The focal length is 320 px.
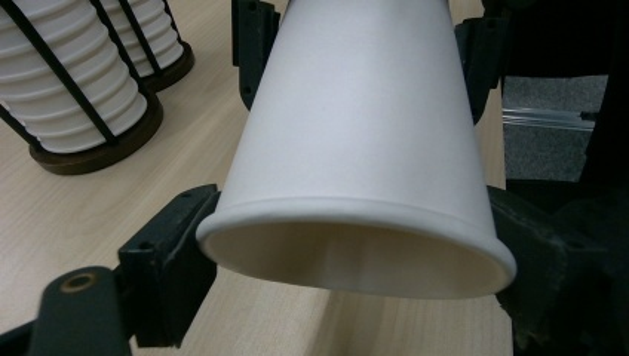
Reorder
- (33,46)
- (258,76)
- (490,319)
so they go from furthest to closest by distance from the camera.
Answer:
(33,46)
(490,319)
(258,76)

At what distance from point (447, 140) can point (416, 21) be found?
1.24 inches

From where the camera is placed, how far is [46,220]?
0.712ft

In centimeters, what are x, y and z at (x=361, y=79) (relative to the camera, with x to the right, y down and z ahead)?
(1.0, -2.0, 6.5)

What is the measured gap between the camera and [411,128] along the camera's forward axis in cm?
6.2

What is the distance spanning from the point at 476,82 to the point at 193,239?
0.10 meters

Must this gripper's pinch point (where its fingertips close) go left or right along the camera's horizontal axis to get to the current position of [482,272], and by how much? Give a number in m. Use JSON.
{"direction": "right", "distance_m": 0.028}

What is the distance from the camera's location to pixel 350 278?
0.10m

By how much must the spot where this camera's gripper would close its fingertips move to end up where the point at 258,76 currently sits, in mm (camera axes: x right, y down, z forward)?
(-29, -41, -4)

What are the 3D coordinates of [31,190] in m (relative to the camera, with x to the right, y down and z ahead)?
(-0.211, 0.010, 0.239)

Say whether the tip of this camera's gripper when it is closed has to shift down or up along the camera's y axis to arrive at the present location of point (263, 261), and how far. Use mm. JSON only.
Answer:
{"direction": "down", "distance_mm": 18}

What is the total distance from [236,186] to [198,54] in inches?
13.68

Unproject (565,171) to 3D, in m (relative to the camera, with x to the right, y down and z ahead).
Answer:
(0.646, -0.015, 0.812)

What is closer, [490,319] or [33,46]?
[490,319]

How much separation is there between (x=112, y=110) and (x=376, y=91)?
240 millimetres

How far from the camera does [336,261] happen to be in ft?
0.34

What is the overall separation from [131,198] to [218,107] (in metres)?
0.11

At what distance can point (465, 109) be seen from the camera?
74mm

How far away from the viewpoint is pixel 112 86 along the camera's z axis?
0.23 metres

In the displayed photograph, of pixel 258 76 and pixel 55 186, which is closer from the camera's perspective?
pixel 258 76

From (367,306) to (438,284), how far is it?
7.3 cm

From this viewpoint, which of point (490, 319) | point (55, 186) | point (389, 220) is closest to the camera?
point (389, 220)

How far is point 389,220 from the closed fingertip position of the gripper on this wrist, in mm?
59

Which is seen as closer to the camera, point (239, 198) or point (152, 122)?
point (239, 198)

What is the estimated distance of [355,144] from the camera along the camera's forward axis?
59 millimetres

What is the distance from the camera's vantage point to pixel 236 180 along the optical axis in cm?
6.7

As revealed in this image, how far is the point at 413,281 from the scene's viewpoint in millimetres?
91
